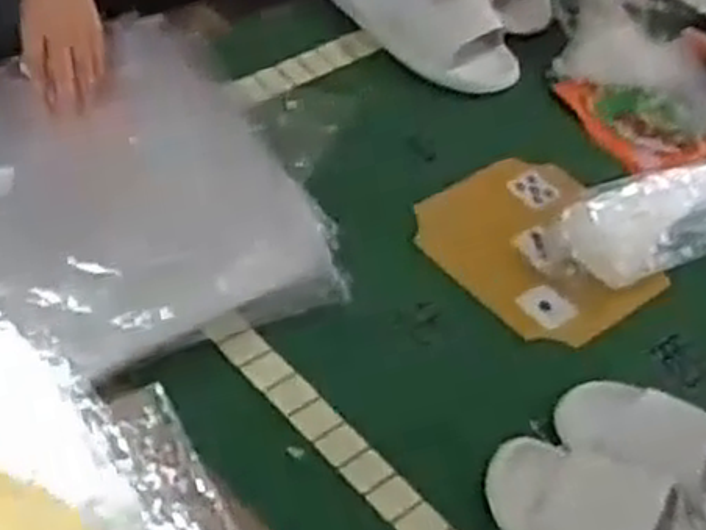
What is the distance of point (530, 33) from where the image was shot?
1.493 meters

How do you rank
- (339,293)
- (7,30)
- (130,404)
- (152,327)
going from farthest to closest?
(7,30) → (339,293) → (152,327) → (130,404)

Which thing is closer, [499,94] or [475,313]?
[475,313]

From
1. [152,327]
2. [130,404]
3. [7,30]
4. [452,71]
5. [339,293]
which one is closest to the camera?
[130,404]

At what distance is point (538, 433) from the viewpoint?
103.4cm

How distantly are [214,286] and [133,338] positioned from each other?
10.6 cm

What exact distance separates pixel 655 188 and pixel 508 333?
263 mm

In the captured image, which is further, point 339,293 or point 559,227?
point 559,227

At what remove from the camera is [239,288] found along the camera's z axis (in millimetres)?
1014

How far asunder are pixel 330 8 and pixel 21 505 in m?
0.956

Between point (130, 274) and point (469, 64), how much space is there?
0.588m

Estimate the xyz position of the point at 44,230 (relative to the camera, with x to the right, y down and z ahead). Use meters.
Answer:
(-0.290, -0.033, 1.047)

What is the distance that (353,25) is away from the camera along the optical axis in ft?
4.606

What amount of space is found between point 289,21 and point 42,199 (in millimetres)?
419

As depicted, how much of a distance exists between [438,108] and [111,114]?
40.5 cm

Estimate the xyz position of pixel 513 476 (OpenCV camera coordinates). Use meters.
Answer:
(0.130, 0.174, 0.952)

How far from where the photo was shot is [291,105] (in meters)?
1.089

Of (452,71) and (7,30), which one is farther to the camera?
(452,71)

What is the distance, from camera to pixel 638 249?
120.1cm

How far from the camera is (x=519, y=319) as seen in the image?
115.8cm

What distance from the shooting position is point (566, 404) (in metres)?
1.054

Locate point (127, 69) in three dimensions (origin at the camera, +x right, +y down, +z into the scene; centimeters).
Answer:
(-23.7, -20.6, 118.5)

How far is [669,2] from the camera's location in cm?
165.1
